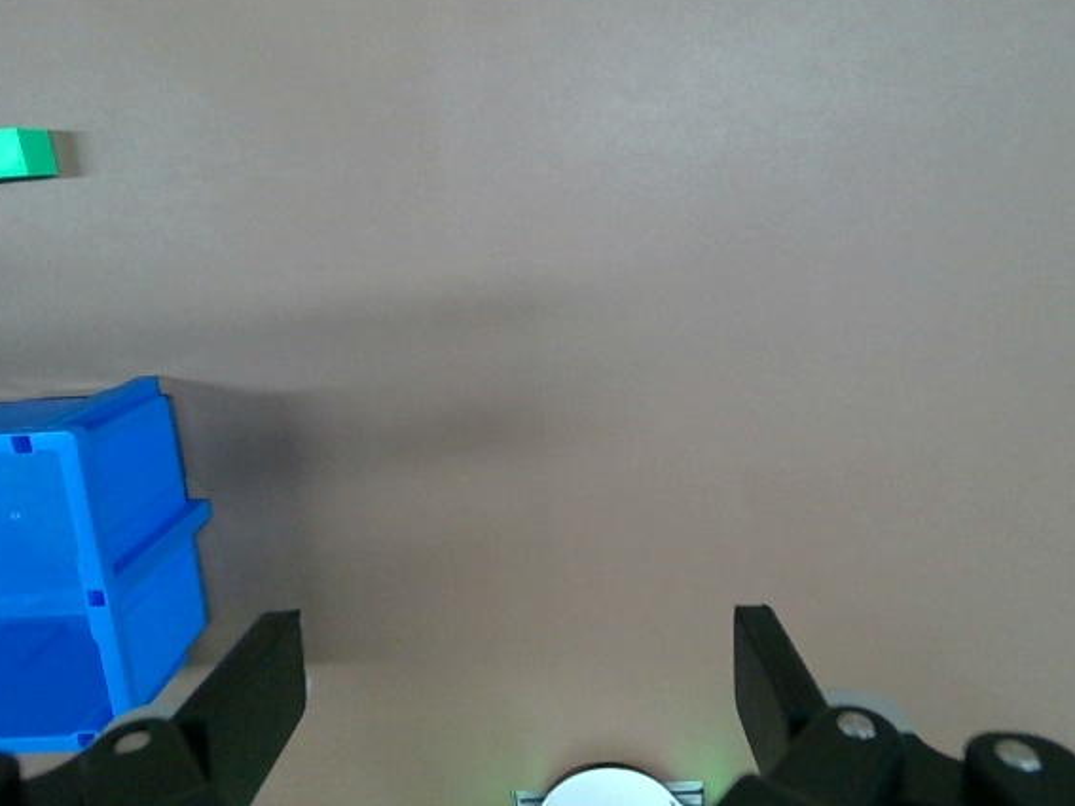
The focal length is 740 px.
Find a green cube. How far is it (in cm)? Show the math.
Location: (8, 152)
Opposite edges: (13, 127), (16, 177)
Apparent size = √((16 − 13)² + (177 − 127)²) = 50 px
Physical size ≈ 3.6 cm
Distance from the camera = focal length × physical size ÷ apparent size = 740 × 3.6 ÷ 50 = 53.3 cm
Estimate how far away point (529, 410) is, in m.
0.628
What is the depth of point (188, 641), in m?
0.637
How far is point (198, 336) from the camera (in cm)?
62.0
